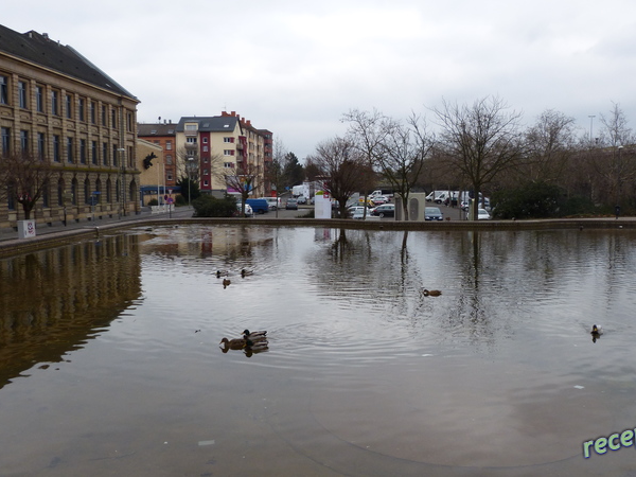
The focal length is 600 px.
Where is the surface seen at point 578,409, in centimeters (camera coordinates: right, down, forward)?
(341, 224, 771)

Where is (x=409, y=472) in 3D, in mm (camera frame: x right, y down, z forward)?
(967, 2460, 6283)

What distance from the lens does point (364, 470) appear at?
6.36 meters

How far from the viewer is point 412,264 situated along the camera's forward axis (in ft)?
68.9

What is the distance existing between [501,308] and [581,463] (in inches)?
290

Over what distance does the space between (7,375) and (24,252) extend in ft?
63.0

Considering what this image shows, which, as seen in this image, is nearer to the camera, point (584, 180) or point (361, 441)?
point (361, 441)

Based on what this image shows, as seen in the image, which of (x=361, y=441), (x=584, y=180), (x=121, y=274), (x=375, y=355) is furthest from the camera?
(x=584, y=180)

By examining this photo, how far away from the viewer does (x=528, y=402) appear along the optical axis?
26.2ft

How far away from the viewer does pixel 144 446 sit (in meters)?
7.00

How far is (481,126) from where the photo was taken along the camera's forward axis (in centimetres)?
4298

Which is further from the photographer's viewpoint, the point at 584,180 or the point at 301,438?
the point at 584,180

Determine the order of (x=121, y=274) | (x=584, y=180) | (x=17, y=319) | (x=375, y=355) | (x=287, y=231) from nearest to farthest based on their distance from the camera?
(x=375, y=355)
(x=17, y=319)
(x=121, y=274)
(x=287, y=231)
(x=584, y=180)

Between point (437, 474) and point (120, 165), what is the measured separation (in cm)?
5603

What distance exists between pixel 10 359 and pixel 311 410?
228 inches

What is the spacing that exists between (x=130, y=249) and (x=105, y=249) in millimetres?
1161

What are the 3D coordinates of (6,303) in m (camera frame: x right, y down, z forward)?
(-7.71, 1.62, 15.33)

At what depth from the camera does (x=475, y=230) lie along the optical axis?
35468 mm

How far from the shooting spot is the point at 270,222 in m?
41.7

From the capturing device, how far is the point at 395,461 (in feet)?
21.4

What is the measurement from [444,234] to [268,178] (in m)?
42.8

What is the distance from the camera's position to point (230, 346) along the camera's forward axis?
35.6 ft

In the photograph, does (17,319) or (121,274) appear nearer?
(17,319)
